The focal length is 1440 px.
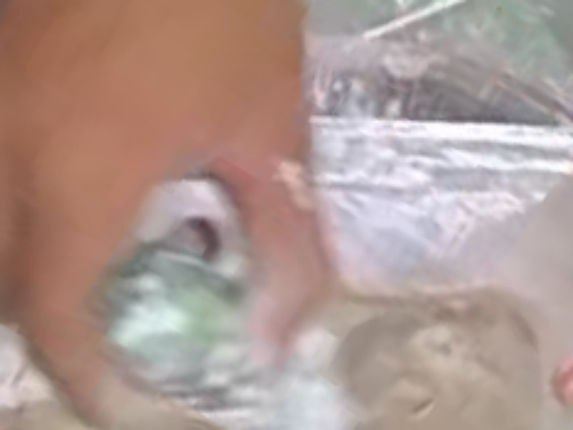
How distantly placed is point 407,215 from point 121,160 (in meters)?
0.135

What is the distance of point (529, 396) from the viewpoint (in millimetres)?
467

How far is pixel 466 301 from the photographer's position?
0.487 metres

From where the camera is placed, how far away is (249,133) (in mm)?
319

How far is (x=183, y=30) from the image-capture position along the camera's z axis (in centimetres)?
30.7

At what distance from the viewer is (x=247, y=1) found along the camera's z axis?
314mm

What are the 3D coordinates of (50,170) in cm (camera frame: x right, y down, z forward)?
(-4.7, -0.9, 29.9)

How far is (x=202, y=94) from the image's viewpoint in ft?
1.020

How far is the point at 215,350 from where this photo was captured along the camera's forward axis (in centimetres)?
33.5

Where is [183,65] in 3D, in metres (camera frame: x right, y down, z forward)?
(-0.021, -0.032, 0.308)

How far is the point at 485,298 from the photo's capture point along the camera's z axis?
487 mm

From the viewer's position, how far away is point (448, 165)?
1.313 feet

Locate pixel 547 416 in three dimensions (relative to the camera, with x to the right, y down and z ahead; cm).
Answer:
(8.5, 6.6, 46.2)

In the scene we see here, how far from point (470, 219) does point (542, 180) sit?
1.10 inches
